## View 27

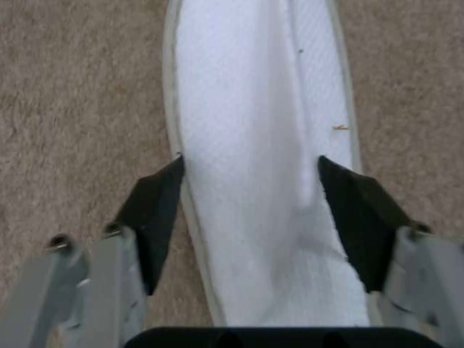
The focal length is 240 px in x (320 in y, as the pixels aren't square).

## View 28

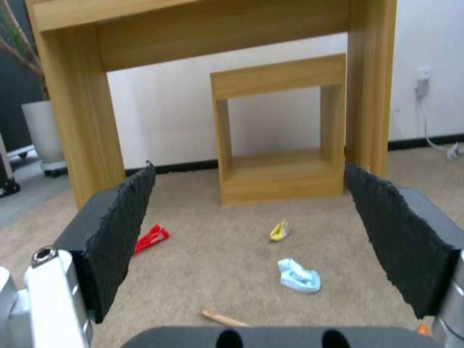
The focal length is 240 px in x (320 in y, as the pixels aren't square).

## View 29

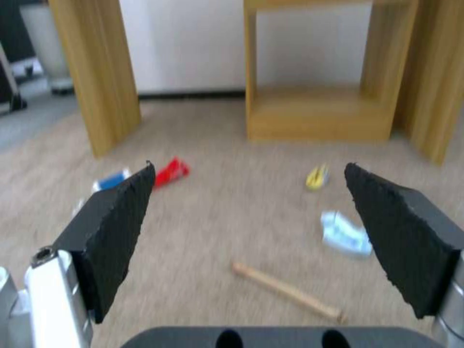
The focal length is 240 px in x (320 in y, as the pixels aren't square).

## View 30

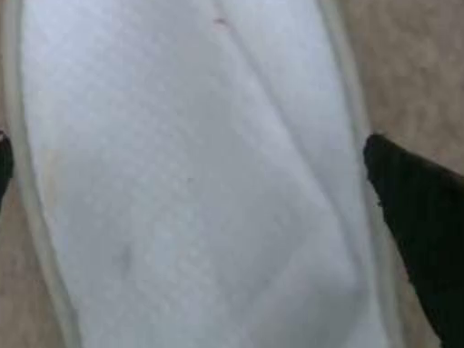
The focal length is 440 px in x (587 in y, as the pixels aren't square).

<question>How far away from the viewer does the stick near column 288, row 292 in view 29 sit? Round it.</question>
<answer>Along the camera's viewing axis, the stick near column 288, row 292 in view 29 is 0.49 m out.</answer>
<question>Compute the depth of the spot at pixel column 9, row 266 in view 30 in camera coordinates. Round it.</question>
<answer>Relative to the camera, the spot at pixel column 9, row 266 in view 30 sits at a depth of 0.14 m.</answer>
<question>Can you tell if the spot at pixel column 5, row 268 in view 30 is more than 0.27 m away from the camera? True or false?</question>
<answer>False.</answer>
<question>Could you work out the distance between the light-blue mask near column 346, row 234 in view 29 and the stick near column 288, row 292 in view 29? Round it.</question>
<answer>As the crow flies, the light-blue mask near column 346, row 234 in view 29 to the stick near column 288, row 292 in view 29 is 0.19 m.</answer>
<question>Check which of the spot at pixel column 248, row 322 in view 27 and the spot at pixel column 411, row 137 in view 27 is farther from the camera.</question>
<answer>As for the spot at pixel column 248, row 322 in view 27 and the spot at pixel column 411, row 137 in view 27, the farther away is the spot at pixel column 411, row 137 in view 27.</answer>
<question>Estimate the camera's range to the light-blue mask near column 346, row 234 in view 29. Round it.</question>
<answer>In camera coordinates, the light-blue mask near column 346, row 234 in view 29 has a depth of 0.56 m.</answer>
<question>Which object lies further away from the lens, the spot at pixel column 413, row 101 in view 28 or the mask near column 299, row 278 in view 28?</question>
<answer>Between the spot at pixel column 413, row 101 in view 28 and the mask near column 299, row 278 in view 28, the object deeper in the scene is the spot at pixel column 413, row 101 in view 28.</answer>
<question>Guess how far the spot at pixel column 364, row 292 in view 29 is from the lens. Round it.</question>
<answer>The spot at pixel column 364, row 292 in view 29 has a depth from the camera of 0.49 m.</answer>
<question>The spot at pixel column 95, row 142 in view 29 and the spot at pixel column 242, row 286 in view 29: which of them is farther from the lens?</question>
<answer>Between the spot at pixel column 95, row 142 in view 29 and the spot at pixel column 242, row 286 in view 29, the more distant from the lens is the spot at pixel column 95, row 142 in view 29.</answer>
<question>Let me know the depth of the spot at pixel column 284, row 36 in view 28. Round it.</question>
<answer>Along the camera's viewing axis, the spot at pixel column 284, row 36 in view 28 is 1.16 m out.</answer>
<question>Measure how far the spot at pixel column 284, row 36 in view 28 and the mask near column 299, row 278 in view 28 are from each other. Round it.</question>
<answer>The distance separating the spot at pixel column 284, row 36 in view 28 and the mask near column 299, row 278 in view 28 is roughly 0.90 m.</answer>
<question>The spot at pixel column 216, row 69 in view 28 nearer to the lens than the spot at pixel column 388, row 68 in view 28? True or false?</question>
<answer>False.</answer>
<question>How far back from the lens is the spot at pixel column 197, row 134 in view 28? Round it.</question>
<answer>Looking through the camera, the spot at pixel column 197, row 134 in view 28 is about 1.61 m away.</answer>
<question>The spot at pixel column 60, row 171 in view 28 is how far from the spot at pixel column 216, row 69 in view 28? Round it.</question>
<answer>The actual distance between the spot at pixel column 216, row 69 in view 28 and the spot at pixel column 60, row 171 in view 28 is close to 1.57 m.</answer>
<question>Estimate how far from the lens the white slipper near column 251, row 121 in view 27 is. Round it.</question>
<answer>From the lens, the white slipper near column 251, row 121 in view 27 is about 0.14 m away.</answer>
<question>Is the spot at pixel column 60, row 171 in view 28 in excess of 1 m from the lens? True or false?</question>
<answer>True.</answer>
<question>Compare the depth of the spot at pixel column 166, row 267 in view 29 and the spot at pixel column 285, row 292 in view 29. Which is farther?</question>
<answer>Between the spot at pixel column 166, row 267 in view 29 and the spot at pixel column 285, row 292 in view 29, the one lying at greater depth is the spot at pixel column 166, row 267 in view 29.</answer>
